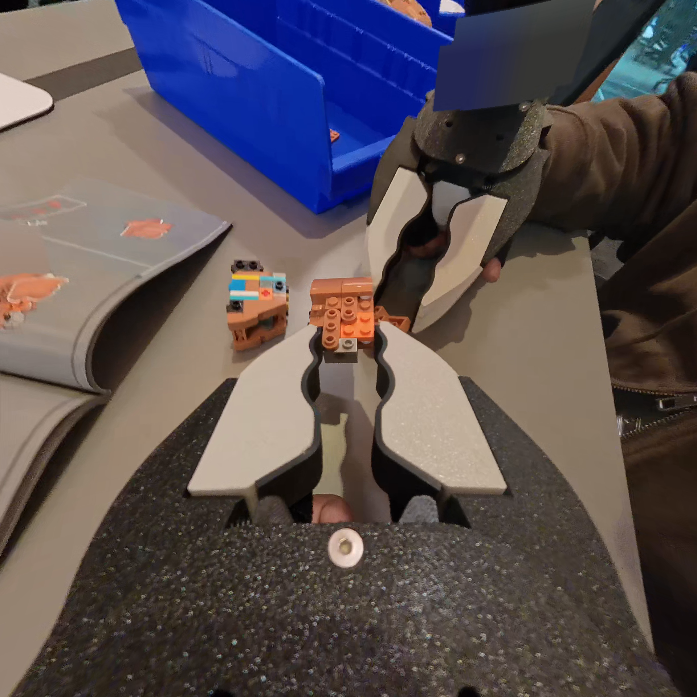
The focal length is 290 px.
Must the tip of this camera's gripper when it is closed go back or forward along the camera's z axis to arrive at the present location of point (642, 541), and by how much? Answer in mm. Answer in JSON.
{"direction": "forward", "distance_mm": 32}

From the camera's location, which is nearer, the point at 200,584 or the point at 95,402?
the point at 200,584

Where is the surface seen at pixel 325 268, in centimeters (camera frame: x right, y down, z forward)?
(-1.9, -6.6, 24.2)

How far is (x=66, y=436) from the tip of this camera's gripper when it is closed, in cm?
15.3

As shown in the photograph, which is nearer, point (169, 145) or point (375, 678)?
point (375, 678)

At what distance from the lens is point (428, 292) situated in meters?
0.18

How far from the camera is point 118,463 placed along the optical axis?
0.483ft

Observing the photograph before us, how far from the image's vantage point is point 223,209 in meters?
0.26

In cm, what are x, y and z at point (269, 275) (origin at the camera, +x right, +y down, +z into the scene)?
(-4.9, -4.6, 18.4)

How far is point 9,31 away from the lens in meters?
0.34

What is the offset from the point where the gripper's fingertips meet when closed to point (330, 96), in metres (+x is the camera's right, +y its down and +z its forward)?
(-0.023, -0.329, 0.248)

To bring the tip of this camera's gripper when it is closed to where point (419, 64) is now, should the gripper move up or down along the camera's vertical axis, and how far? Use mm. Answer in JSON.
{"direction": "up", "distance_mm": 290}

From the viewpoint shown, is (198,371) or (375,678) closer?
(375,678)

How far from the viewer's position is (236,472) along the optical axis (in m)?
0.07

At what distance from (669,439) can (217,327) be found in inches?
11.68

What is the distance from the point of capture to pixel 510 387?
8.48 inches

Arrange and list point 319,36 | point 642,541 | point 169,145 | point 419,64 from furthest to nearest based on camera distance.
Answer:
point 319,36
point 419,64
point 169,145
point 642,541

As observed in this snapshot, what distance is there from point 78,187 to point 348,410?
0.28 meters

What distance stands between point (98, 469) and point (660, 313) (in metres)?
0.40

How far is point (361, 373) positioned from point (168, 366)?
120mm

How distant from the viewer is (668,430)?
0.18 meters

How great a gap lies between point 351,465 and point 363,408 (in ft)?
0.12

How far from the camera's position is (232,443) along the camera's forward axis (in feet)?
0.24

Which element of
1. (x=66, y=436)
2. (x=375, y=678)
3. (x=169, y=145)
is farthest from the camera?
(x=169, y=145)

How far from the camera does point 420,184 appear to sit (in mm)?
183

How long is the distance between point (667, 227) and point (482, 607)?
36.1 cm

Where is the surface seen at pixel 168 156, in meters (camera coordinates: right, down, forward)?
(-0.171, -0.183, 0.278)
